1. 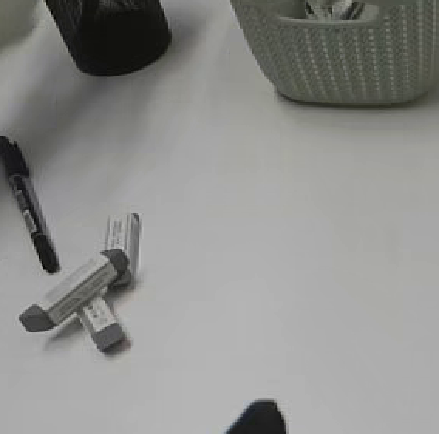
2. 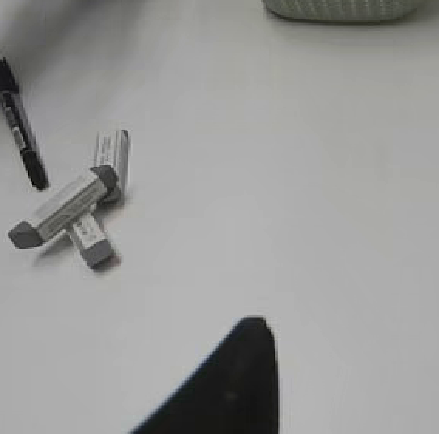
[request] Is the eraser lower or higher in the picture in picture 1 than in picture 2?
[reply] lower
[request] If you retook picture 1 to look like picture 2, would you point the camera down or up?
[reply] down
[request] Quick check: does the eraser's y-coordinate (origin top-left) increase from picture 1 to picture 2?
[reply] no
